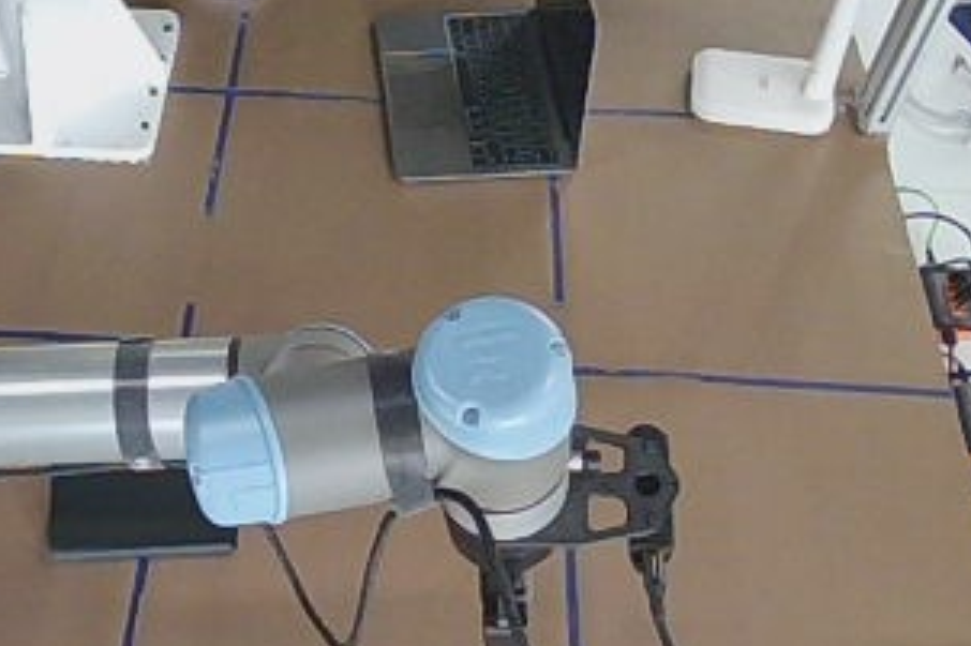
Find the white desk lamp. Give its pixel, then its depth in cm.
(731, 88), 145.3 cm
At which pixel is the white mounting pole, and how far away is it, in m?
(53, 59), 1.376 m
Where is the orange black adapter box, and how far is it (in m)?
(956, 297), 1.376 m
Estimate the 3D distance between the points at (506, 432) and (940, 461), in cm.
81.7
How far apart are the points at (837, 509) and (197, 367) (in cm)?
72.3
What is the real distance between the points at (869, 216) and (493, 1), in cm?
55.9
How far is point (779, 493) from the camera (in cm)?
115.4
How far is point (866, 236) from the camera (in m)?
1.35
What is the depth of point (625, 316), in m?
1.28
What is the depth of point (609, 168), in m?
1.41
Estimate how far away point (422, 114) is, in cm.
144.8
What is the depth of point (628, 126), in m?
1.45
